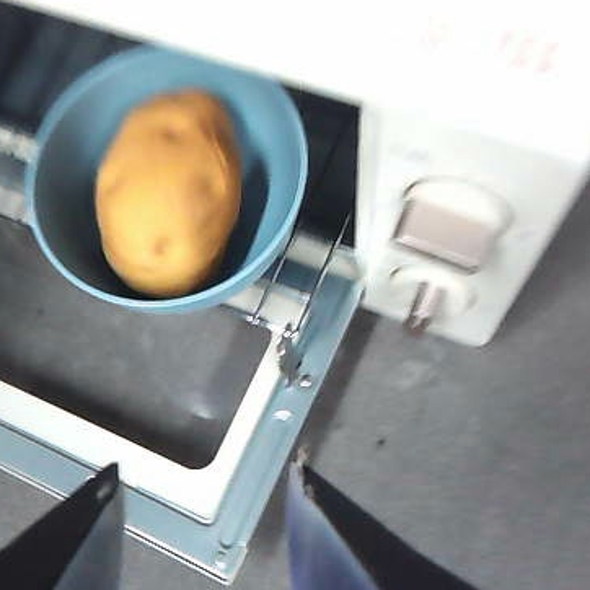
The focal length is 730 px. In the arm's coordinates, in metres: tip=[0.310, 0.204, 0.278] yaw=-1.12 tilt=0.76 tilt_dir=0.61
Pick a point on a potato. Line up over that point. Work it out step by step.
Potato: pixel (170, 170)
Spot straight below the gripper: (276, 582)
Offset right in the picture ~ -0.033 m
Offset up in the picture ~ 0.150 m
Picture right, in the arm's axes = (cos(yaw), sin(yaw)) = (cos(-1.12), sin(-1.12)) = (0.436, -0.900)
Picture up, in the arm's axes = (-sin(yaw), cos(yaw)) = (0.900, 0.436)
Move = offset right * picture right + offset up * picture up = -0.033 * (0.436, -0.900) + 0.150 * (0.900, 0.436) = (0.121, 0.095) m
Goal = tip + move = (0.310, 0.204) + (0.121, 0.095) = (0.431, 0.299) m
Length of the move = sqrt(0.121**2 + 0.095**2) = 0.154 m
Lined up before moving (within 0.02 m)? 0.154 >= 0.02, so no
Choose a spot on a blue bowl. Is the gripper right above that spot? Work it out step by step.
Blue bowl: pixel (80, 126)
Spot straight below the gripper: (276, 582)
Offset right in the picture ~ -0.077 m
Offset up in the picture ~ 0.184 m
Picture right, in the arm's axes = (cos(yaw), sin(yaw)) = (cos(-1.12), sin(-1.12)) = (0.436, -0.900)
Picture up, in the arm's axes = (-sin(yaw), cos(yaw)) = (0.900, 0.436)
Move = offset right * picture right + offset up * picture up = -0.077 * (0.436, -0.900) + 0.184 * (0.900, 0.436) = (0.132, 0.150) m
Goal = tip + move = (0.310, 0.204) + (0.132, 0.150) = (0.442, 0.354) m
Length of the move = sqrt(0.132**2 + 0.150**2) = 0.200 m
Lined up (within 0.02 m)? 0.200 >= 0.02, so no
